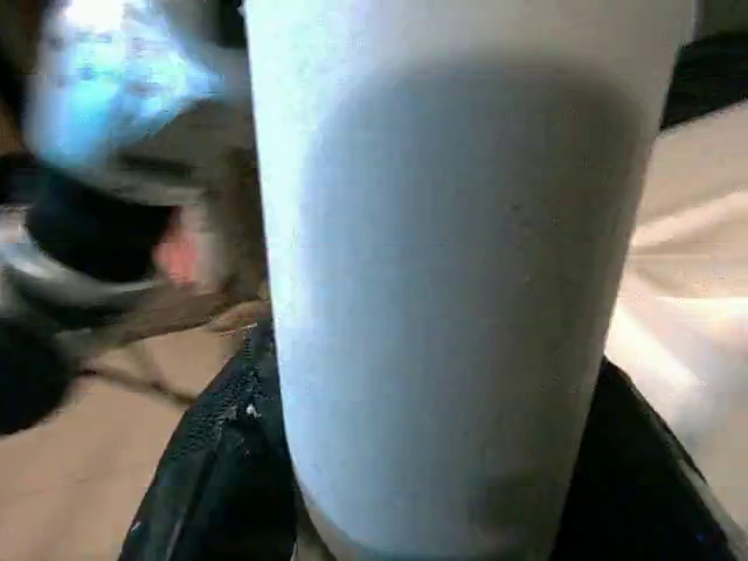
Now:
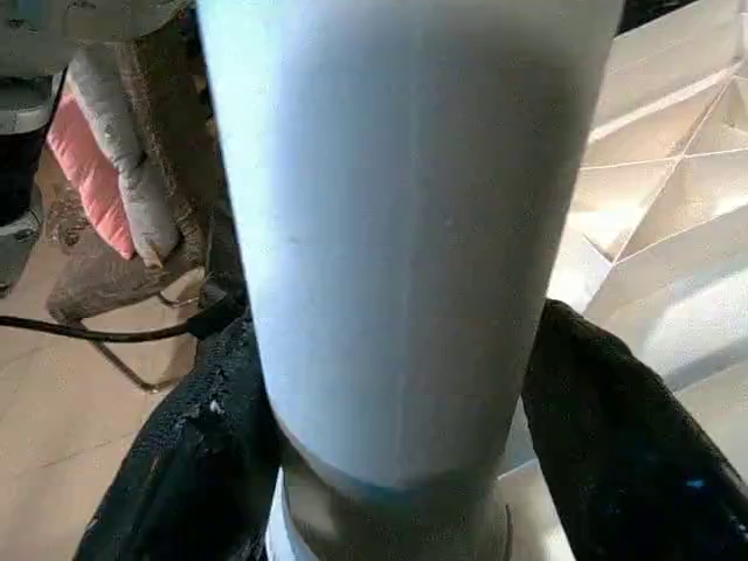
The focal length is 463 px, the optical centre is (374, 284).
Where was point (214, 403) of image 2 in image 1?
on the gripper
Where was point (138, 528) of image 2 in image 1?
on the gripper
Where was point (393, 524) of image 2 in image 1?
out of view
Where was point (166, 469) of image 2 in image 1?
on the gripper
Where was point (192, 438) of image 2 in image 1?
on the gripper
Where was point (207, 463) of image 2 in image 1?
on the gripper
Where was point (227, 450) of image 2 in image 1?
on the gripper
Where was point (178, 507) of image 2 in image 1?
on the gripper
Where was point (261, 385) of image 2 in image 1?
on the gripper
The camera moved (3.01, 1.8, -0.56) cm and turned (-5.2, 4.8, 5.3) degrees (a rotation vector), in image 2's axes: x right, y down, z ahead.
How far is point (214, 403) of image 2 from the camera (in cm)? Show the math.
Match in image 1: it moves with the camera, so can't triangulate
Depth by eye ≈ 6.5 cm
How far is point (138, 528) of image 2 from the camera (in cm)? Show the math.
Match in image 1: it moves with the camera, so can't triangulate
Depth by eye ≈ 5.2 cm
